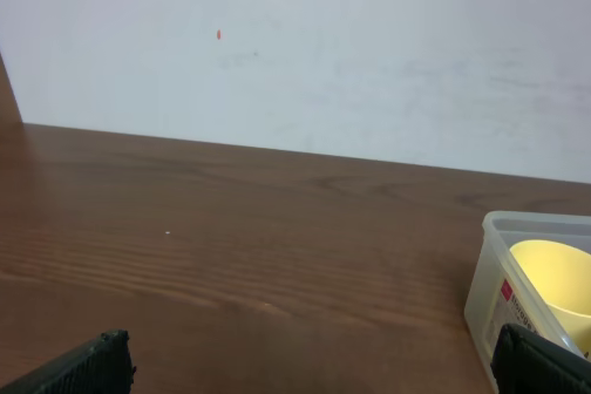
fingertips to the container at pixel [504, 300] ... 20.5 cm
